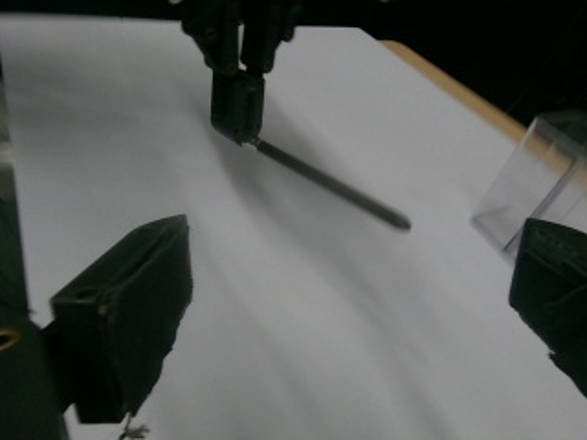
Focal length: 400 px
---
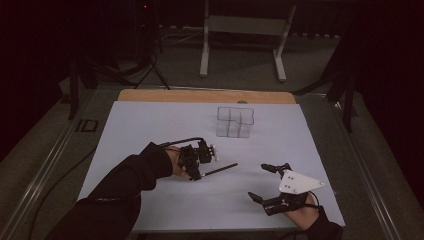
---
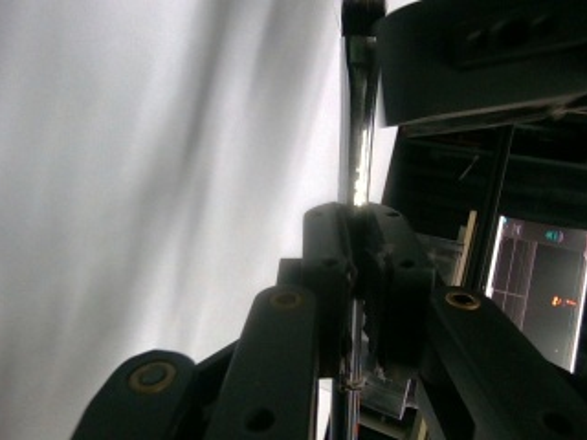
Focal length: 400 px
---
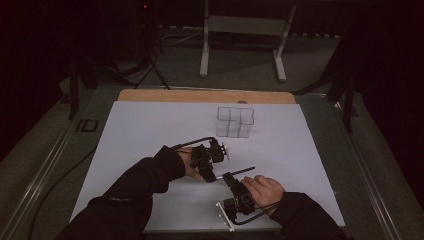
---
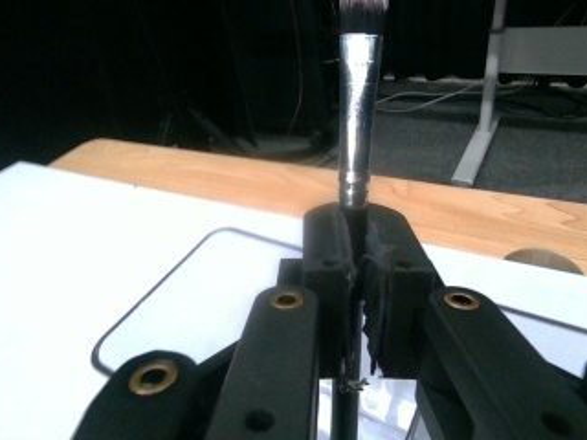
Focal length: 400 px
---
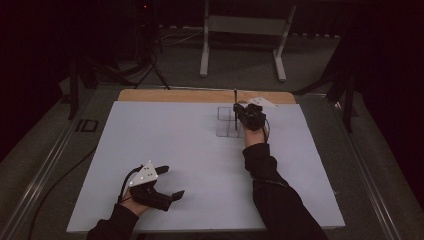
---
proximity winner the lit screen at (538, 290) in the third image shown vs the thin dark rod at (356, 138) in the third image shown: The thin dark rod
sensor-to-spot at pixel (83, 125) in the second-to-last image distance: 125.6 centimeters
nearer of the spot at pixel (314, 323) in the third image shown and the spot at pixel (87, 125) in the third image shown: The spot at pixel (314, 323) in the third image shown
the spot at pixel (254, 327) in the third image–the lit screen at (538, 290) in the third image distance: 178.6 centimeters
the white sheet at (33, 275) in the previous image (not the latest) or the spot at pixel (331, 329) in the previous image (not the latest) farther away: The white sheet at (33, 275) in the previous image (not the latest)
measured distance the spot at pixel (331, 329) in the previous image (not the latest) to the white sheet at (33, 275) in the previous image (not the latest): 31.2 centimeters
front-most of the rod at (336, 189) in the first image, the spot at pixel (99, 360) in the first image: The spot at pixel (99, 360) in the first image
